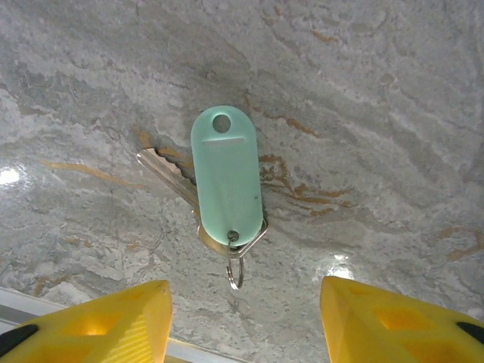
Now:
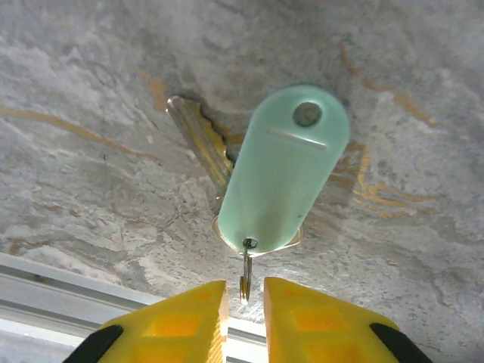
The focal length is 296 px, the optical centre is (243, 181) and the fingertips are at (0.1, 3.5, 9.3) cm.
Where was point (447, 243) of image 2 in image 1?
[377, 234]
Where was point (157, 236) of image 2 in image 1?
[149, 258]
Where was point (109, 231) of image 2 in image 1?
[113, 259]
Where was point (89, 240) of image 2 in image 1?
[97, 271]
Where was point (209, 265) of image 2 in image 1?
[193, 286]
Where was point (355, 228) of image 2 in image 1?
[298, 229]
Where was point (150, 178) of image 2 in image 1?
[142, 204]
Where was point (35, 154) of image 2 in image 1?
[66, 195]
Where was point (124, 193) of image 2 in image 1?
[124, 220]
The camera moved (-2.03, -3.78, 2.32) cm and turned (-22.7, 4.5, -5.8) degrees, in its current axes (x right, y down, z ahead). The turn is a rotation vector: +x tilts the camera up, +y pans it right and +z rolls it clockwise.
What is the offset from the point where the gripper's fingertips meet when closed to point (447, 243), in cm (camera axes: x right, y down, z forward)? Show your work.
Match in image 1: (377, 234)
Lens distortion: small
Corrected for the turn = (377, 234) rotated by (22.7, -4.5, 5.8) degrees = (350, 127)
Shift in y = 127 - 243 = -116 px
Pixels from centre = 127 - 181 = -54 px
Depth = (focal length * move down - pixels from centre * move ahead) / shift = (296 * (-3.78) - (-54) * 2.32) / (-116) = (-1118.88 - (-125.28)) / (-116) = -993.6 / (-116) = 8.6 cm
Right of the camera = (x - centre x) * depth / focal length = (447 - 243) * 8.6 / 296 = 5.9 cm
Down from the camera = (y - centre y) * depth / focal length = (243 - 181) * 8.6 / 296 = 1.8 cm
Offset = (right, down, depth) - fingertips = (5.9, 1.8, 8.6) - (0.1, 3.5, 9.3) = (5.8, -1.7, -0.7) cm
If I closed now, would that point be between the fingertips? no
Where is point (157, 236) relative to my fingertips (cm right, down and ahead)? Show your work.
Match in image 1: (149, 258)
Lens distortion: small
Corrected for the turn = (149, 258) rotated by (22.7, -4.5, 5.8) degrees = (123, 128)
Shift in y = 128 - 236 = -108 px
Pixels from centre = 128 - 181 = -53 px
Depth = (focal length * move down - pixels from centre * move ahead) / shift = (296 * (-3.78) - (-53) * 2.32) / (-108) = (-1118.88 - (-122.96)) / (-108) = -995.92 / (-108) = 9.2 cm
Right of the camera = (x - centre x) * depth / focal length = (157 - 243) * 9.2 / 296 = -2.7 cm
Down from the camera = (y - centre y) * depth / focal length = (236 - 181) * 9.2 / 296 = 1.7 cm
Offset = (right, down, depth) - fingertips = (-2.7, 1.7, 9.2) - (0.1, 3.5, 9.3) = (-2.8, -1.8, -0.1) cm
If I closed now, would that point be between the fingertips? maybe
